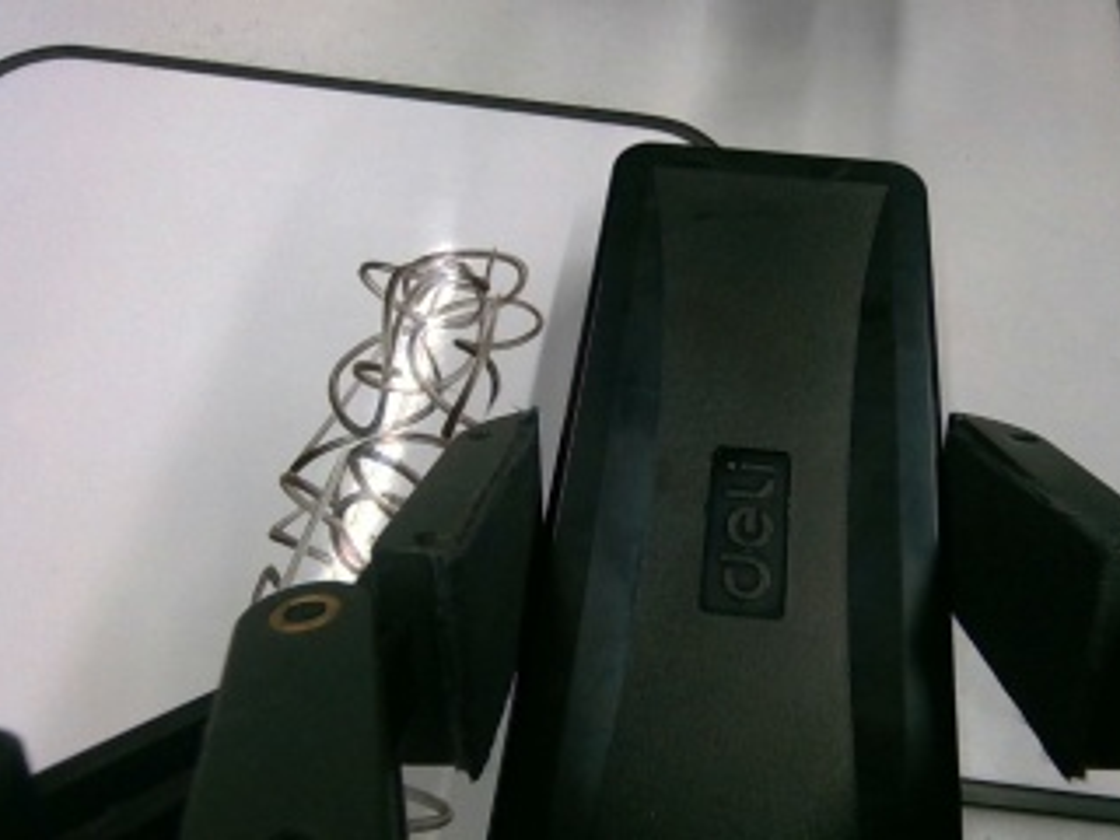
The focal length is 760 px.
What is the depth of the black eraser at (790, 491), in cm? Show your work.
Real span ≈ 4.2 cm
Opposite edges: (554, 491), (936, 491)
Apparent span = 936 - 554 = 382 px
Distance = focal length × real span / apparent span = 760 × 4.2 / 382 = 8.4 cm
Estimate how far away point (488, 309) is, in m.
0.139
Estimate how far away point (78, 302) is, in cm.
13.6
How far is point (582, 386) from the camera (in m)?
0.091
